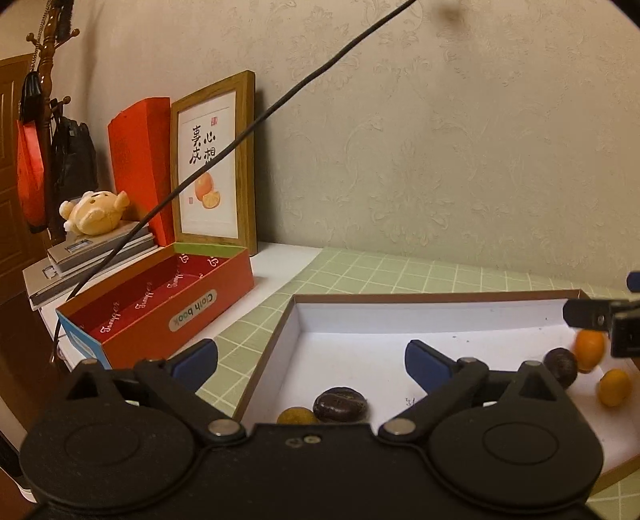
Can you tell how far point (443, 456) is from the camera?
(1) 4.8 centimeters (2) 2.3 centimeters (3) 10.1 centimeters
(1)
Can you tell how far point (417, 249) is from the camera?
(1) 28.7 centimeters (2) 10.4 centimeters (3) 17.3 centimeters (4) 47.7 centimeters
(4)
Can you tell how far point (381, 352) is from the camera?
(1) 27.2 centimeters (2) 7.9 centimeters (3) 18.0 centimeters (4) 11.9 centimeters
(1)
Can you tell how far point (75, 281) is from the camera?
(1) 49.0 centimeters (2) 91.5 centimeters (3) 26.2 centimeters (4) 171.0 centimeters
(1)
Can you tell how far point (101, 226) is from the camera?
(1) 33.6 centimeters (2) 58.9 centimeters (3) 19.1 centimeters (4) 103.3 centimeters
(2)
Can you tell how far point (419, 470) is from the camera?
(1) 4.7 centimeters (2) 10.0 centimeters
(1)
